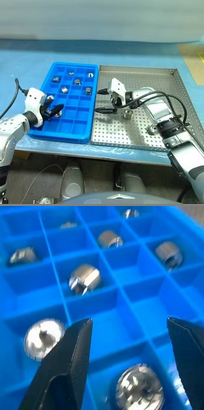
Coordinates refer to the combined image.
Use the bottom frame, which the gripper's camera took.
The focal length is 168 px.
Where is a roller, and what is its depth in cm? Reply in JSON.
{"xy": [139, 390], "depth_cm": 11.6}
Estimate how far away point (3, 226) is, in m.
0.204
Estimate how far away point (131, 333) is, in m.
0.157
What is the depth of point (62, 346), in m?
0.070
